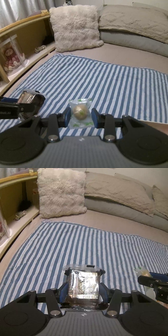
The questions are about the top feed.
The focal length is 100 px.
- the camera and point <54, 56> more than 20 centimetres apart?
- Yep
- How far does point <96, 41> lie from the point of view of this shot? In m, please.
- 0.652 metres
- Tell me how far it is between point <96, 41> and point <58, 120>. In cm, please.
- 67.5 centimetres
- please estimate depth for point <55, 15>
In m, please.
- 0.507 metres
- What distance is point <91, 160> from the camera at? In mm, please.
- 37 millimetres
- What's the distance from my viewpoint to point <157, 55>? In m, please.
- 0.538 metres
